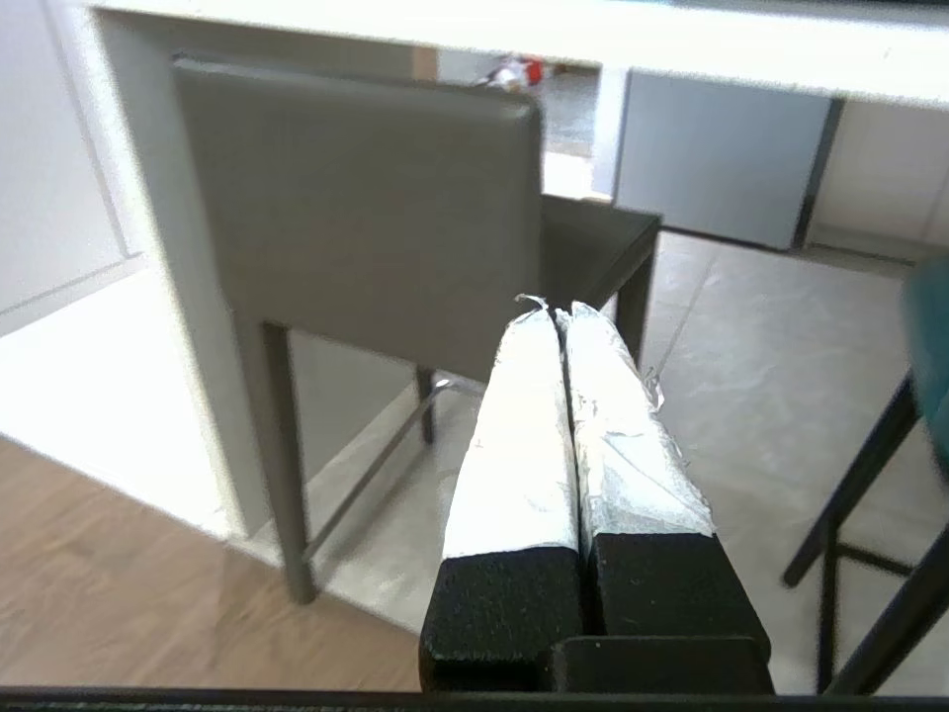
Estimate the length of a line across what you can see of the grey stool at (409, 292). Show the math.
Real span ≈ 53.1 cm
Edge pixels: (236, 331), (655, 238)
Span in the image = sqrt((655 - 236)^2 + (331 - 238)^2) = 429 px
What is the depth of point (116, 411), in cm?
139.7
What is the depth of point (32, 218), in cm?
162.2
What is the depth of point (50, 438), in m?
1.324
